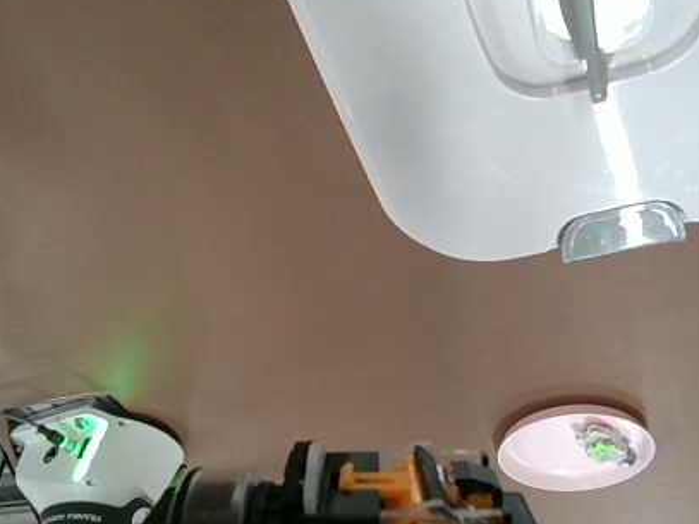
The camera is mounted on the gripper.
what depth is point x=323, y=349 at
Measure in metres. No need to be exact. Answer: ~0.70 metres
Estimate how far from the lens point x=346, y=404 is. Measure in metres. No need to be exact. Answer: ~0.77 metres
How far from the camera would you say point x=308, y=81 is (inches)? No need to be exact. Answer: ~19 inches
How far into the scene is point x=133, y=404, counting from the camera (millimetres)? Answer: ~804 millimetres
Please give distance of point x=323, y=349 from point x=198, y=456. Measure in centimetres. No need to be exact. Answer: ~31 centimetres
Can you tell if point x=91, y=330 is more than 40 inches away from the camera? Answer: no
